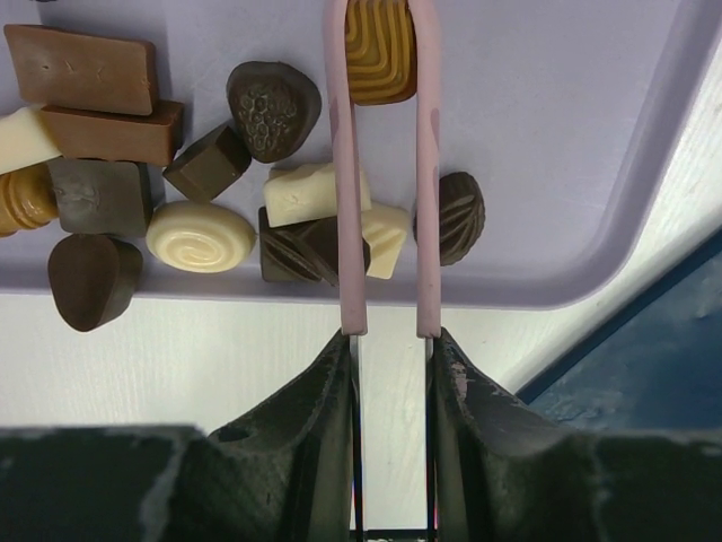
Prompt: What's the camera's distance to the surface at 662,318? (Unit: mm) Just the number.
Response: 229

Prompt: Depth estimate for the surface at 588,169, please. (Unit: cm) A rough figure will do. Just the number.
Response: 19

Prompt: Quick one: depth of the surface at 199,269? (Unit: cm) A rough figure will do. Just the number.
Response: 19

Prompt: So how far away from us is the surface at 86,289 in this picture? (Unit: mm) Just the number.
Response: 175

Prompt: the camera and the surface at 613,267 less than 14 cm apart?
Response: no

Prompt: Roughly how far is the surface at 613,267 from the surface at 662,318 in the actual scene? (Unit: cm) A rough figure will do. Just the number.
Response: 5

